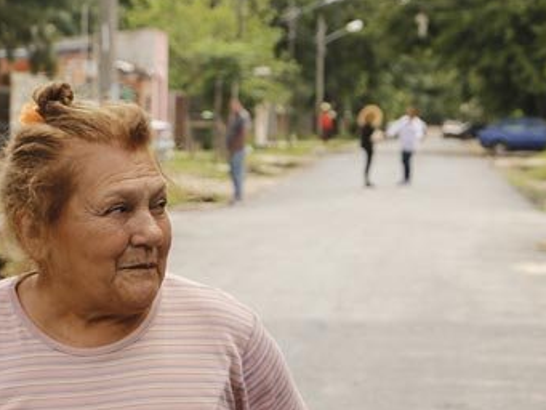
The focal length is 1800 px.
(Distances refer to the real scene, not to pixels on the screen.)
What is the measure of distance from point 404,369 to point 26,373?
919cm

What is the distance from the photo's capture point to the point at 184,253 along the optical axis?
1973 cm

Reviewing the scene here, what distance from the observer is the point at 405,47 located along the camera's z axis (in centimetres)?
7172

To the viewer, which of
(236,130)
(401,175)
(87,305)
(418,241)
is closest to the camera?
(87,305)

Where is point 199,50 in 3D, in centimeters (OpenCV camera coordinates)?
(-211, -443, 5189)

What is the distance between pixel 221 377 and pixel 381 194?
30.7m

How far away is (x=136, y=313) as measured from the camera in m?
2.95

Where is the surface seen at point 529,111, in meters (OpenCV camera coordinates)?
(10.21, -3.74, 71.43)

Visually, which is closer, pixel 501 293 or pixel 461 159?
pixel 501 293

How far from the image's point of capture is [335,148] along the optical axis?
71363mm

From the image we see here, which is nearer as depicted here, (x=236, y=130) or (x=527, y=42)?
(x=236, y=130)

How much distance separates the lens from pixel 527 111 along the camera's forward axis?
71428mm

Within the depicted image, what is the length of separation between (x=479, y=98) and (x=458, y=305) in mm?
61358

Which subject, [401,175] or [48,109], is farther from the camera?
[401,175]

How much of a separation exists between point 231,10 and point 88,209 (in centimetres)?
6439

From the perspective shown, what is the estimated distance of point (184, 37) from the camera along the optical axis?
6170cm

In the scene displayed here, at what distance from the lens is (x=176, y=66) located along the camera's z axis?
5665 cm

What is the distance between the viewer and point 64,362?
2.90 m

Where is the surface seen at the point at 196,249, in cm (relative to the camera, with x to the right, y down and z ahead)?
(-87, 50, 2048)

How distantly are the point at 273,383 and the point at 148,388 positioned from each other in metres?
0.30

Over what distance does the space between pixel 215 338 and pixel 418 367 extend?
9.16 m

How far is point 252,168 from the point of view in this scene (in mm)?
45238

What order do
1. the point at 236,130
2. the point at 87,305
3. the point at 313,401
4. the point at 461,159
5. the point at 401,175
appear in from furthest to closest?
the point at 461,159
the point at 401,175
the point at 236,130
the point at 313,401
the point at 87,305
